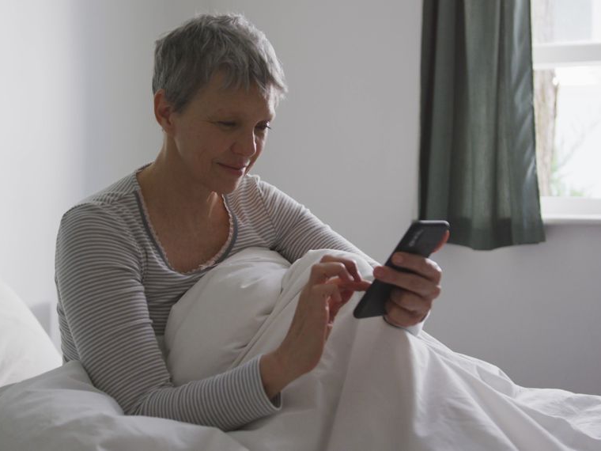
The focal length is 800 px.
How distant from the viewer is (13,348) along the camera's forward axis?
1.69 metres

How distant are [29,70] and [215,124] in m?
1.30

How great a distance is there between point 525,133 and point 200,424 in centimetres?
211

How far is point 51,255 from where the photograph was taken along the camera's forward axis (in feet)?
8.31

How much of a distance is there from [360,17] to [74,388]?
2373mm

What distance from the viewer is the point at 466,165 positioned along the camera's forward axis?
2.98 meters

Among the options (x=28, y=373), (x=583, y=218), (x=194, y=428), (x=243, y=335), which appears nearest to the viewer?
(x=194, y=428)

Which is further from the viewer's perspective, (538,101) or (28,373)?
(538,101)

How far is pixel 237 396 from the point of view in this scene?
43.2 inches

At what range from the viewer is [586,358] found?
2898 mm

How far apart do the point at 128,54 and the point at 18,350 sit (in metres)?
1.56

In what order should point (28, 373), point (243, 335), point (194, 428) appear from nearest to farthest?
point (194, 428), point (243, 335), point (28, 373)

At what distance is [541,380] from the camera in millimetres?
2963

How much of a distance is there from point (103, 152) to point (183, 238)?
59.3 inches

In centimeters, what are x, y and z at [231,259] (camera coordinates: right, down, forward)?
(-12, 6, 139)

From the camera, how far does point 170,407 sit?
1.14 m

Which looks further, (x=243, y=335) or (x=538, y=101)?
(x=538, y=101)

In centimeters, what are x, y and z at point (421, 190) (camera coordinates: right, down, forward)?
(47, -14, 307)

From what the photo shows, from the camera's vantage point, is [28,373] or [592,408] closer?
[592,408]

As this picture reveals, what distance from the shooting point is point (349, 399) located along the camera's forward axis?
1088 mm

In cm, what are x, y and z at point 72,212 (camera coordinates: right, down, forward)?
(-37, -2, 131)

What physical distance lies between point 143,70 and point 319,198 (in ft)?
2.86

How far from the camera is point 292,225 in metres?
1.59
